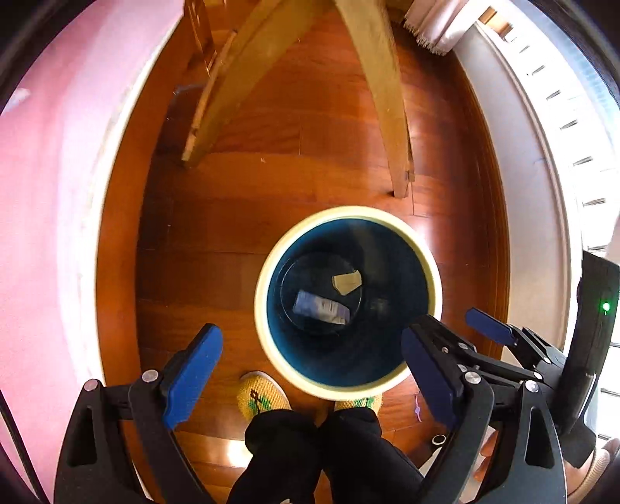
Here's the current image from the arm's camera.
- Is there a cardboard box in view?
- no
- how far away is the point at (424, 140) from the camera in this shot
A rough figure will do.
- Roughly 0.58 m.
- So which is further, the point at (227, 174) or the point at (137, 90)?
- The point at (227, 174) is farther.
